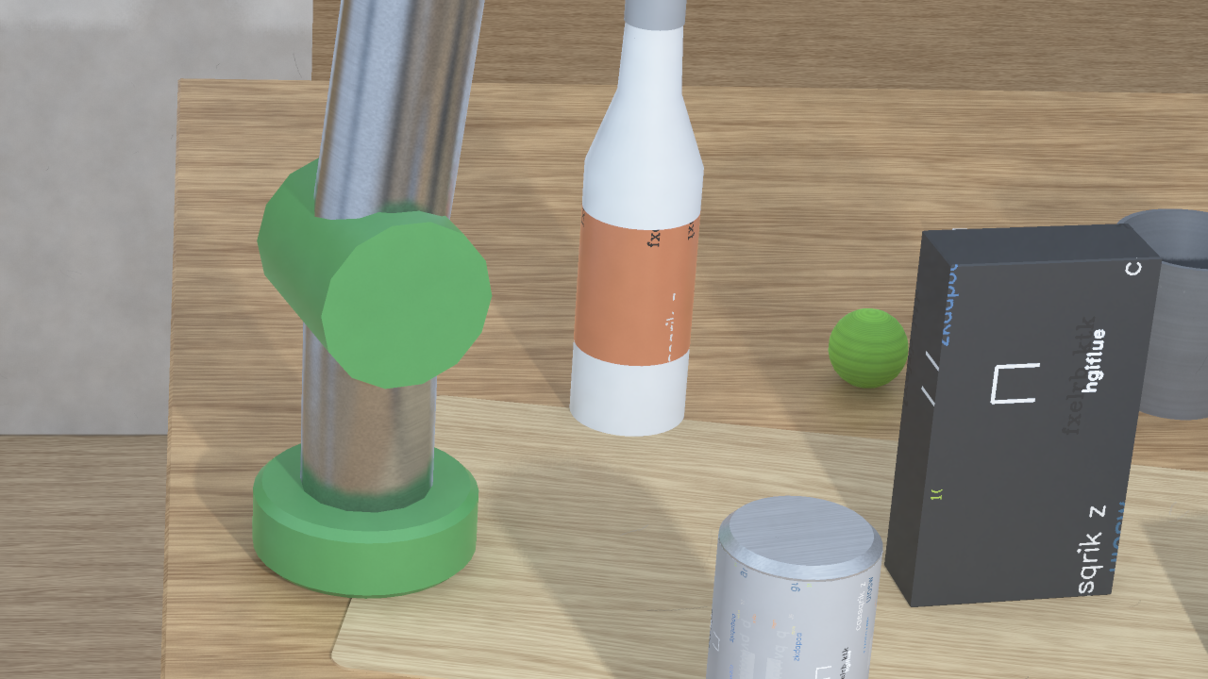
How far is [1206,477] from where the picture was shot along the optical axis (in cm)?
151.7

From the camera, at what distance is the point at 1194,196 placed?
6.147 feet

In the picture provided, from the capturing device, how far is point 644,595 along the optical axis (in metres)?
1.37

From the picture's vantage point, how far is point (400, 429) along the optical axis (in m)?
1.34

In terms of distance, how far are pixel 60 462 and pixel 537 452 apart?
4.880 feet

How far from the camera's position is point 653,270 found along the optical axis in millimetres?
1481

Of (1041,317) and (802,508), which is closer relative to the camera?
(802,508)

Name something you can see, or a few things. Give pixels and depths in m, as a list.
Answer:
- bottle (639, 239): 1.473 m

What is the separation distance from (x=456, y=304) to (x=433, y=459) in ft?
0.32

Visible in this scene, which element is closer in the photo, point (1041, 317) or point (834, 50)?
point (1041, 317)

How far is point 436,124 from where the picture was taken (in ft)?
4.22

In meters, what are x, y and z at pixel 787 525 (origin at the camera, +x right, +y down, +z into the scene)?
(0.074, 0.075, 1.189)

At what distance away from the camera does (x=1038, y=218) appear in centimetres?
182.5

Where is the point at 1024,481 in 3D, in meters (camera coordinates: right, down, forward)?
(0.193, 0.065, 1.361)

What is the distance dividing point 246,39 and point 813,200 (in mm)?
1086

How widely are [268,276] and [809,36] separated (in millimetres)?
2893

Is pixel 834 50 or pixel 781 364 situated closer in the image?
pixel 781 364

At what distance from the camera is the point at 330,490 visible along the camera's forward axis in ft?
4.45
